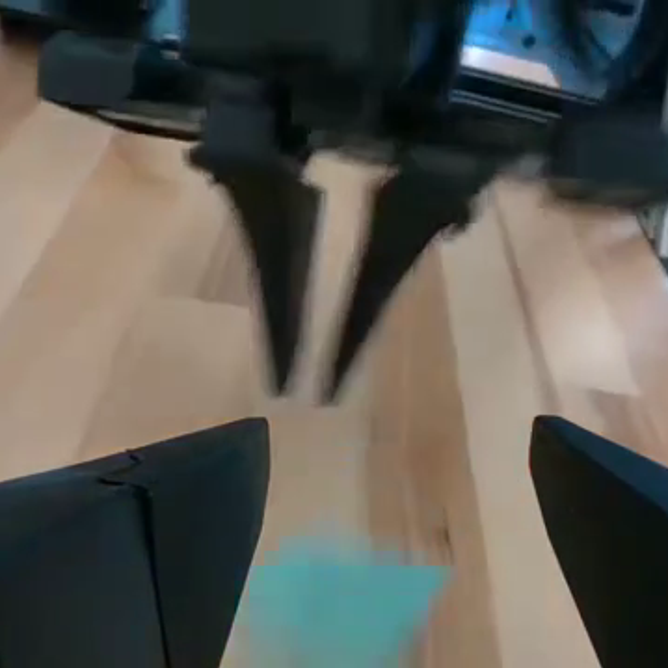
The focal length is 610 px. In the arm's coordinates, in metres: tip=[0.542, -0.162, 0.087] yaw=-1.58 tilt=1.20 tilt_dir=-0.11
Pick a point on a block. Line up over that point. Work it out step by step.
Block: pixel (343, 587)
Spot straight below the gripper: (307, 635)
Offset right in the picture: about 0.010 m
Offset up in the picture: about 0.014 m
Picture right, in the arm's axes = (cos(yaw), sin(yaw)) = (cos(-1.58), sin(-1.58)) = (-0.009, -1.000)
Picture up, in the arm's axes = (-sin(yaw), cos(yaw)) = (1.000, -0.009)
Move = offset right * picture right + offset up * picture up = 0.010 * (-0.009, -1.000) + 0.014 * (1.000, -0.009) = (0.014, -0.010) m
New position = tip + move = (0.542, -0.162) + (0.014, -0.010) = (0.556, -0.172) m
Length of the move = sqrt(0.014^2 + (-0.010)^2) = 0.017 m
Already lined up (within 0.02 m)? 0.017 < 0.02, so yes
